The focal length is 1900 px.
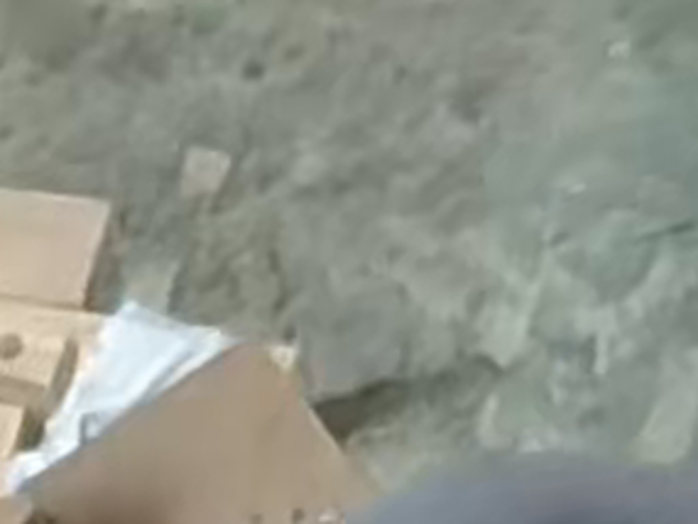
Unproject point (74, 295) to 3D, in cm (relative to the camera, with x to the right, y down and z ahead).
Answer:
(-10.2, 1.2, 71.6)

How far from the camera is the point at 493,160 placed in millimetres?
778

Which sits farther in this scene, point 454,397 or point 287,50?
point 287,50

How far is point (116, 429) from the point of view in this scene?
681mm

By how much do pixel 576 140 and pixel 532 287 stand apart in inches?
2.83

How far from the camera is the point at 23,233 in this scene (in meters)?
0.734

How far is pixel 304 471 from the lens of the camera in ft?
2.191

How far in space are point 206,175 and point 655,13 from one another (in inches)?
8.07

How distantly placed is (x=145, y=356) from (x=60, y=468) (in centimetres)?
5.3

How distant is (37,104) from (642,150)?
25.3cm

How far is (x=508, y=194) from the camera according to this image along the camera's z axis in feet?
2.480

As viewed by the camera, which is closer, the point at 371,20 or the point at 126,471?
the point at 126,471

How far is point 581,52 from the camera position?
2.679 feet

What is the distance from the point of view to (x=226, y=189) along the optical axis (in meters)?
0.768

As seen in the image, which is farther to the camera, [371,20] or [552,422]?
[371,20]

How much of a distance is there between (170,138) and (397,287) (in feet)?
0.383

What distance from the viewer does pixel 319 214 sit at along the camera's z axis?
0.761 meters

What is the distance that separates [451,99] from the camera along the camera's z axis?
78.4cm

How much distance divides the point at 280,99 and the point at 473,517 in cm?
57.9

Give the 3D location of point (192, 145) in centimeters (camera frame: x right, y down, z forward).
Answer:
(-6.3, -4.7, 77.9)

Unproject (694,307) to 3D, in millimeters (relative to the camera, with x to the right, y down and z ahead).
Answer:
(133, 17, 727)
